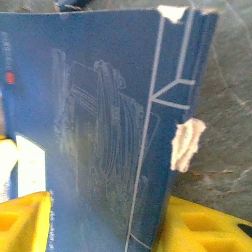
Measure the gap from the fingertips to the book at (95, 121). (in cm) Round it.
4 centimetres
